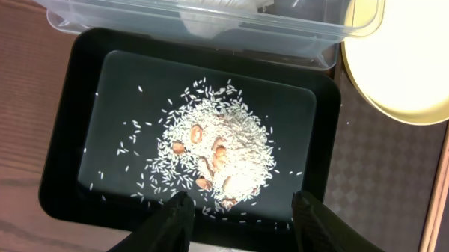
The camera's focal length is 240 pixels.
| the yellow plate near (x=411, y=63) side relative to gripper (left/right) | Right. |
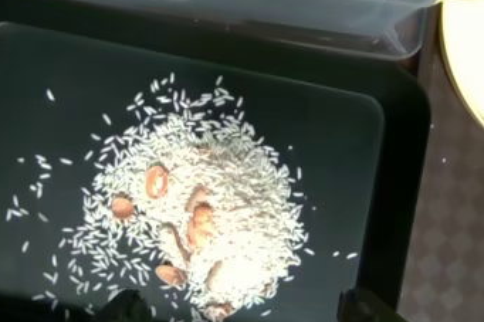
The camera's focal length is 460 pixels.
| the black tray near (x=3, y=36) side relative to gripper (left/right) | Left. |
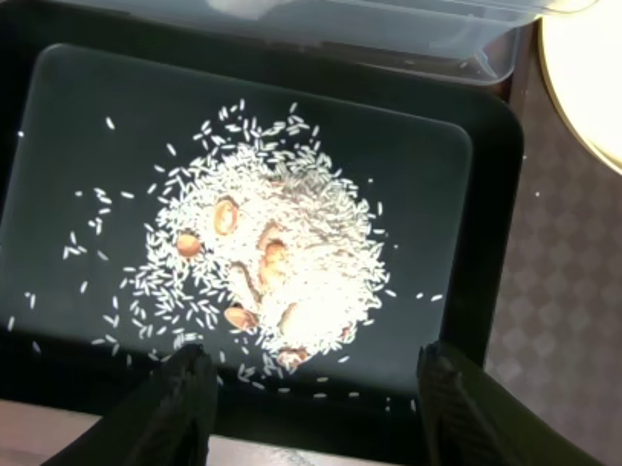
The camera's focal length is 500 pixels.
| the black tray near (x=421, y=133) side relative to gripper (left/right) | Right. |
